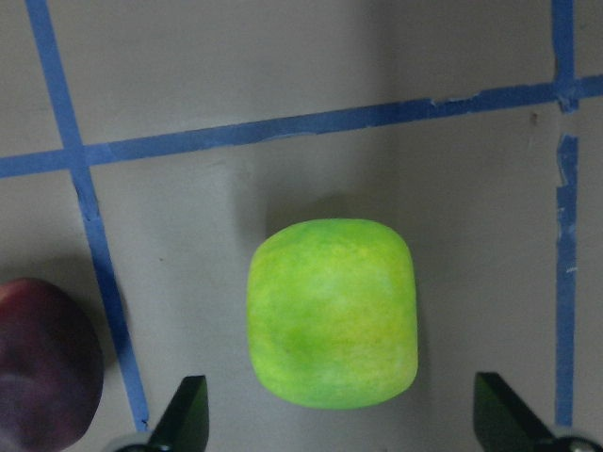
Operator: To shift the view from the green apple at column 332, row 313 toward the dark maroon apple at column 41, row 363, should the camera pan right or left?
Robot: Left.
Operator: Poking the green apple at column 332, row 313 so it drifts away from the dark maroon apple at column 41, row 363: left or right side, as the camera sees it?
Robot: Left.
